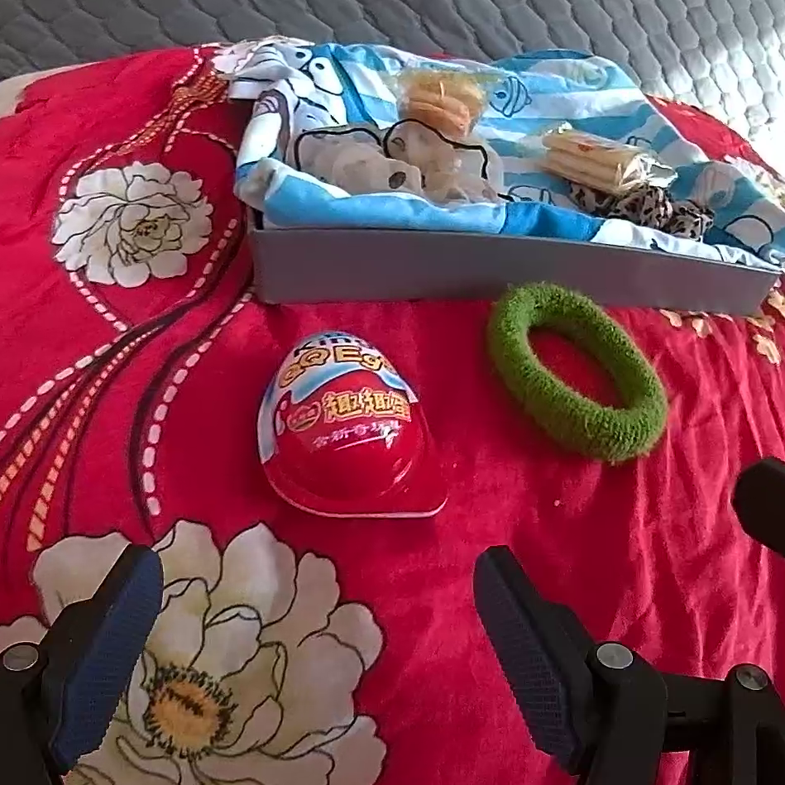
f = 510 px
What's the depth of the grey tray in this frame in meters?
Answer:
The distance between the camera and the grey tray comes out to 0.203m.
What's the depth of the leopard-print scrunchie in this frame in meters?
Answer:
The distance between the camera and the leopard-print scrunchie comes out to 0.217m.
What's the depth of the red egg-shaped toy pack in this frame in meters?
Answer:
The distance between the camera and the red egg-shaped toy pack comes out to 0.142m.
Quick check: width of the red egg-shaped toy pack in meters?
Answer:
Measured across, the red egg-shaped toy pack comes to 0.054m.
